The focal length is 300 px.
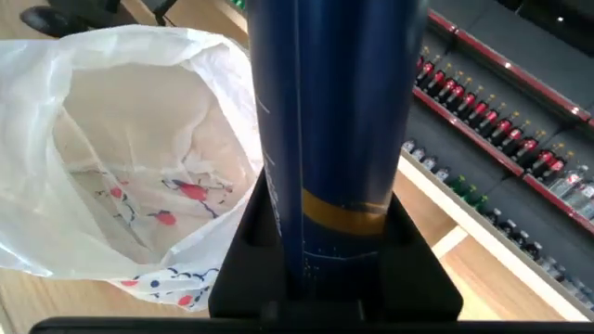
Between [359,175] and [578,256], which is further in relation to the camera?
[578,256]

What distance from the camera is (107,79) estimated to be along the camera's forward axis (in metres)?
0.309

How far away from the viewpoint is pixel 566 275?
1454mm

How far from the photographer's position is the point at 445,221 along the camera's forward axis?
0.454 metres

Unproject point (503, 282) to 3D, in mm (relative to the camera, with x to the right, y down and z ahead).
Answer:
(288, 162, 419)

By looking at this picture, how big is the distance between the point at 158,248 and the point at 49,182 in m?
0.095

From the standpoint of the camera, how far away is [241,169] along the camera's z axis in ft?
1.243

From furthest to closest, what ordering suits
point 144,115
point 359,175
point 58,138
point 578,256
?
point 578,256 > point 144,115 > point 58,138 > point 359,175

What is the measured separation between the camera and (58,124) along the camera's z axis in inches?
11.05

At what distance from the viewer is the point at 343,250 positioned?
2.63 inches

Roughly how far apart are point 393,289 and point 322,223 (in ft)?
0.079

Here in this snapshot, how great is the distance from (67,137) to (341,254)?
0.316m

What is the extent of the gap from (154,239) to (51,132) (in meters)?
0.119

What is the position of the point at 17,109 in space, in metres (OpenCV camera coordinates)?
(-0.197, -0.040, 0.211)

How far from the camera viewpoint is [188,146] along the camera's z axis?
1.325 feet

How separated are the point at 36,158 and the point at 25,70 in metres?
0.069

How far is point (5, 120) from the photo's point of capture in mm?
201

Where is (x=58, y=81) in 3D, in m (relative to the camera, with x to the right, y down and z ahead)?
(-0.195, -0.070, 0.245)

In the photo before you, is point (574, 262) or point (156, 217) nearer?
point (156, 217)

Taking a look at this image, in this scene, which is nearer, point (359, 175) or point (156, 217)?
point (359, 175)

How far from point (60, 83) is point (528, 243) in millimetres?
2016

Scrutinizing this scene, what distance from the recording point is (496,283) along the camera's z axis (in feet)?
1.394

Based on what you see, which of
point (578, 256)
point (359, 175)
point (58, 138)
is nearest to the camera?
point (359, 175)
